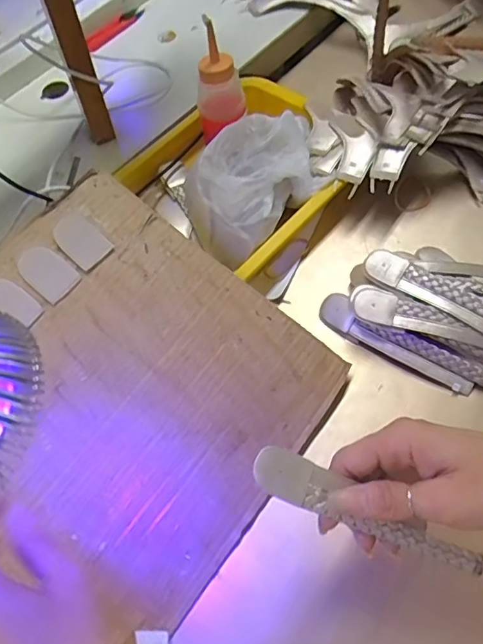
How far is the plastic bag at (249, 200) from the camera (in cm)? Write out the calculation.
Edge pixels: (195, 231), (309, 125)
True size ≈ 15.2 cm
Size in the image = sqrt((309 - 195)^2 + (231 - 125)^2) = 156 px
Focal length ≈ 520 px
Distance = focal length * true size / size in the image = 520 * 15.2 / 156 = 50.7 cm
